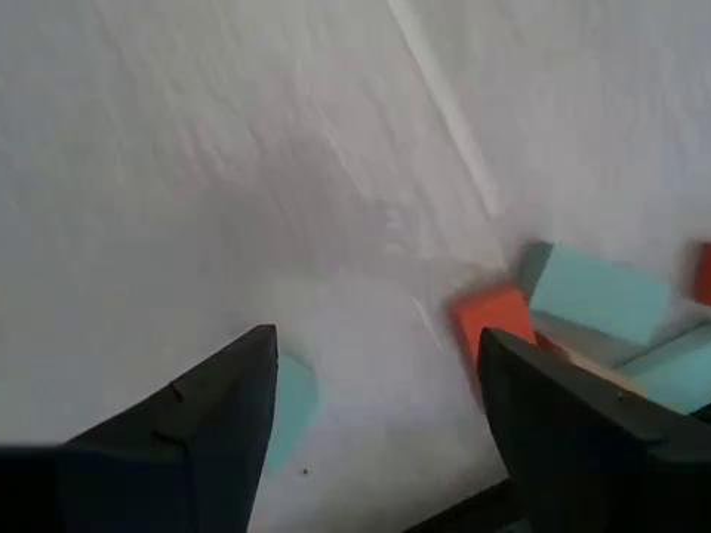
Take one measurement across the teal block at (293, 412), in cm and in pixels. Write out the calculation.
True size ~ 5.1 cm
Endpoints: (288, 458), (301, 356)
Size in pixels = sqrt((301 - 288)**2 + (458 - 356)**2) = 103 px
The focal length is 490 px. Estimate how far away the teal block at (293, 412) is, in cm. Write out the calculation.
Distance = focal length * true size / size in pixels = 490 * 5.1 / 103 = 24.3 cm
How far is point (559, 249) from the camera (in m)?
0.211
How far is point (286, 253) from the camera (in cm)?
21.6
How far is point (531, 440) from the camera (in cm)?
8.7
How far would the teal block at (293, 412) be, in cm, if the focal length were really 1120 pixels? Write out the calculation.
Distance = focal length * true size / size in pixels = 1120 * 5.1 / 103 = 55.5 cm
